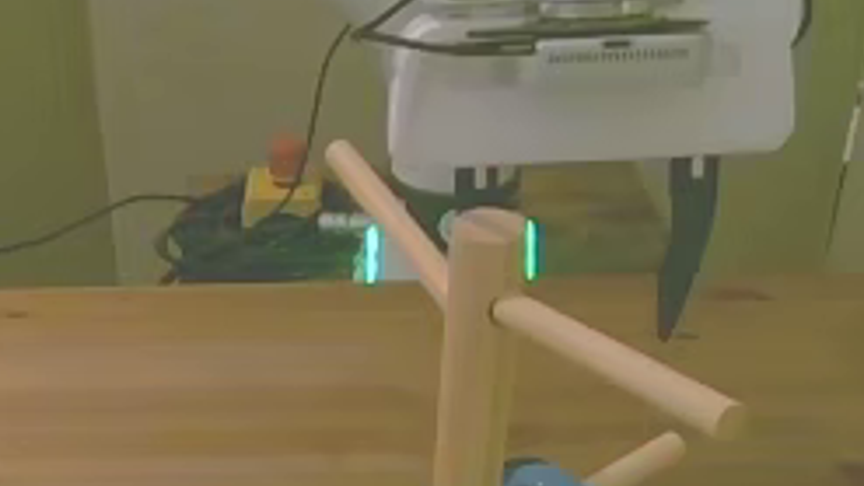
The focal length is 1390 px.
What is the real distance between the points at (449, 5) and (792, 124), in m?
0.178
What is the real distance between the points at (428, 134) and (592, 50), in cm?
8.7
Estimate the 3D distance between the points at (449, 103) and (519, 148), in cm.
4.1
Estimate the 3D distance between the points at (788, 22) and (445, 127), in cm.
16.6
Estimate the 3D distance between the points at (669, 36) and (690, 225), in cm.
9.5
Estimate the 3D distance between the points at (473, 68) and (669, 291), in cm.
15.4
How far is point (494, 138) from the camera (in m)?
0.678
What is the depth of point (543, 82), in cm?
66.9
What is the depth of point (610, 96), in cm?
66.9
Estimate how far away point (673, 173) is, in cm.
68.7
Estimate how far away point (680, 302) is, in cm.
70.8
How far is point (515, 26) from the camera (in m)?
0.650
